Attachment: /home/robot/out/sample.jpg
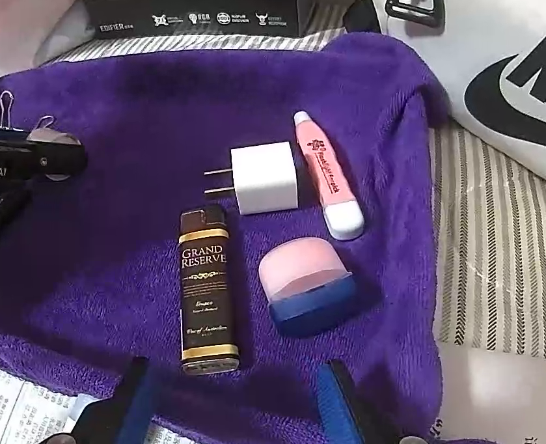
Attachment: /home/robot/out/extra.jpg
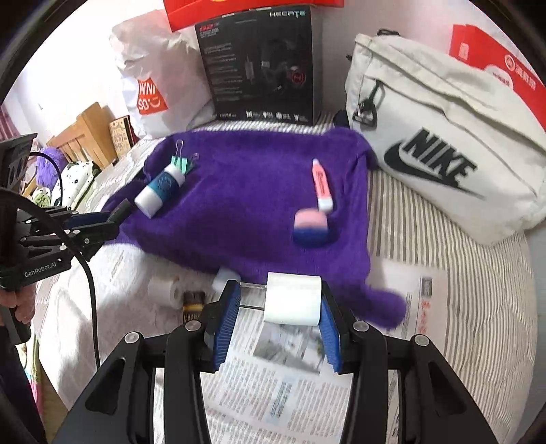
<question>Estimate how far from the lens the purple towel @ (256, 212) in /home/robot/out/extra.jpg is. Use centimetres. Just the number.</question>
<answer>24.1</answer>
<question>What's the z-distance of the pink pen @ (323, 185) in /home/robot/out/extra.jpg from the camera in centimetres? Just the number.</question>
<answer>24.1</answer>
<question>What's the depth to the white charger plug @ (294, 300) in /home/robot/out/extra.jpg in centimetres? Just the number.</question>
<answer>10.7</answer>
